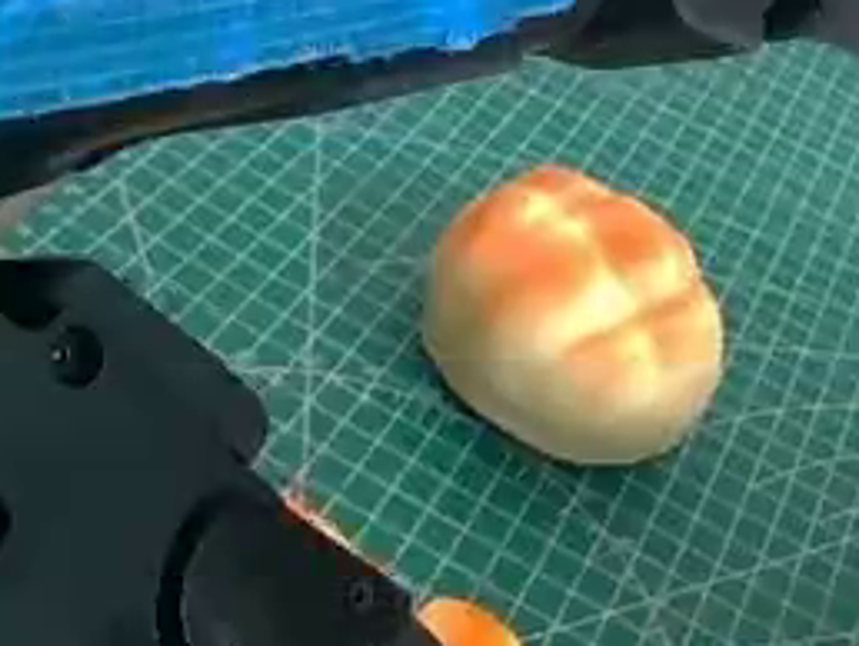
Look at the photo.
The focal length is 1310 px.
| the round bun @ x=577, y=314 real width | 7.9 cm |
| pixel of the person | no person visible |
